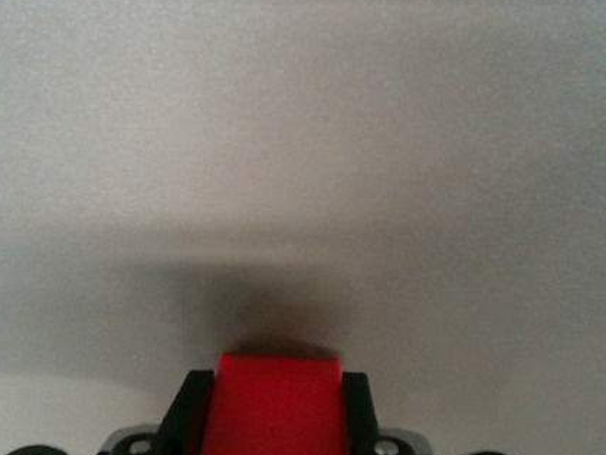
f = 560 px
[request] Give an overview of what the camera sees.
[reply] A mostly empty greyish surface fills the view, with a soft dark shadow across its lower middle part. At the bottom edge, a red block-like object sits between two black gripper parts.
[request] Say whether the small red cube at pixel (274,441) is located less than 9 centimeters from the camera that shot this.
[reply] No.
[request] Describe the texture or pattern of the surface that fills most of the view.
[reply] It looks plain and slightly grainy, with no bold pattern.
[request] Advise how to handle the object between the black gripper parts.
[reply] Keep a steady, moderate grip on its sides and move it slowly so that it doesn't slip or bump the surface.
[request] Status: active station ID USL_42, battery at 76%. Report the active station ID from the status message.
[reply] The active station ID is USL_42.
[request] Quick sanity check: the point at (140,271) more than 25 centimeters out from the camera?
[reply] No.
